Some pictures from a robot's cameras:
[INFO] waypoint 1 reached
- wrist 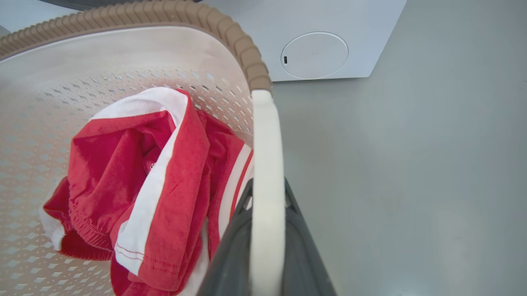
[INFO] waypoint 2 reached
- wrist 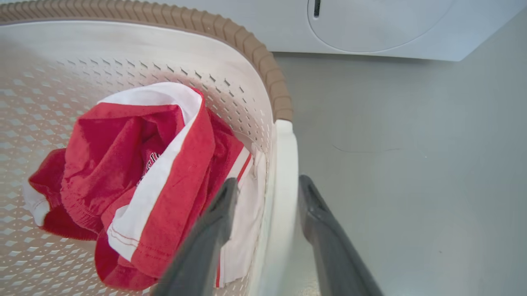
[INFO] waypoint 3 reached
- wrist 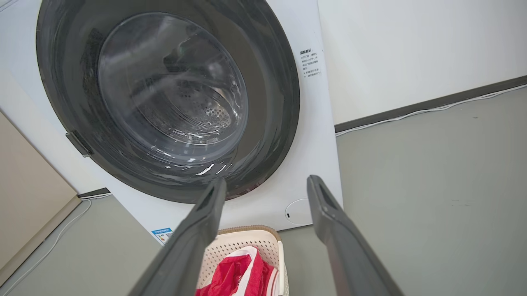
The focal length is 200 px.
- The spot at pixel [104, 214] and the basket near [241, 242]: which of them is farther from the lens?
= spot at pixel [104, 214]
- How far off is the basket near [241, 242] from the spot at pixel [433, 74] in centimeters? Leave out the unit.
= 109.7
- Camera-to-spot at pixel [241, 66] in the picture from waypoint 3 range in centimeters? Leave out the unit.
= 35.1
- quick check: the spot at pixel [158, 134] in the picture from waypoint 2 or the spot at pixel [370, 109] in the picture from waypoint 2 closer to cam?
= spot at pixel [158, 134] in the picture from waypoint 2
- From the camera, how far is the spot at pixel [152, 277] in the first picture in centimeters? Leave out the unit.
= 14.0
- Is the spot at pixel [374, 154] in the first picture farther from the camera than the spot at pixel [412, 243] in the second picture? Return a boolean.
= true
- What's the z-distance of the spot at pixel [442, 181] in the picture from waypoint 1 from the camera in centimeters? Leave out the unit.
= 30.8
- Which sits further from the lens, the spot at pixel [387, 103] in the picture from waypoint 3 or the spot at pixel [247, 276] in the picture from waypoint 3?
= spot at pixel [387, 103] in the picture from waypoint 3
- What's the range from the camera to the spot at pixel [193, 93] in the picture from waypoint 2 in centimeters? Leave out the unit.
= 17.1
